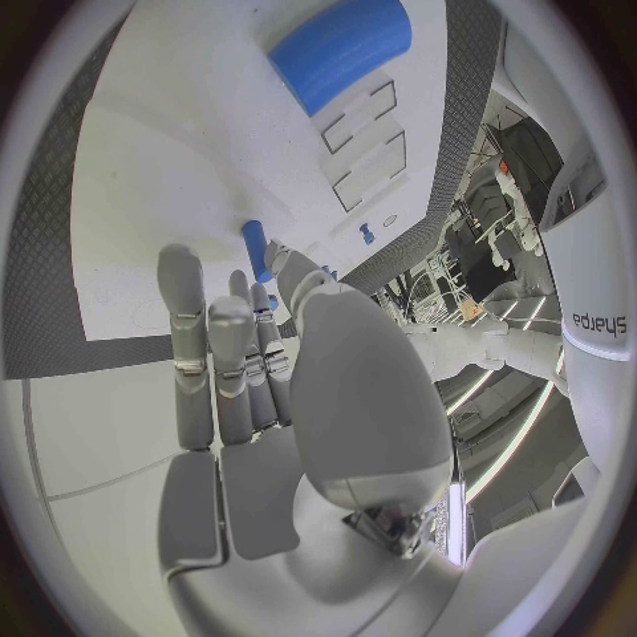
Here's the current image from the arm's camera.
the depth at the spot at pixel column 364, row 250? Answer in cm. Answer in a sentence. The spot at pixel column 364, row 250 is at a depth of 29.2 centimeters.
ok so the spot at pixel column 425, row 161 and the peg at column 255, row 251, which one is further away from the camera in this shot
Answer in a sentence. Out of the spot at pixel column 425, row 161 and the peg at column 255, row 251, the one further from the camera is the spot at pixel column 425, row 161.
Is the spot at pixel column 238, row 212 further back in the scene than the spot at pixel column 422, row 161? no
Which one is farther, camera-wise: the spot at pixel column 449, row 360 or the spot at pixel column 292, row 143? Answer in a sentence. Of the spot at pixel column 449, row 360 and the spot at pixel column 292, row 143, the one with the larger depth is the spot at pixel column 449, row 360.
What distance separates the spot at pixel column 335, row 231 from the camera? Answer in cm. Answer in a sentence. Measured from the camera, the spot at pixel column 335, row 231 is 20.9 centimeters away.
Judging from the image, how far is the peg at column 255, row 251 from the spot at pixel column 364, row 250? Answer in cm. Answer in a sentence. The vector from the peg at column 255, row 251 to the spot at pixel column 364, row 250 has a length of 21.9 centimeters.
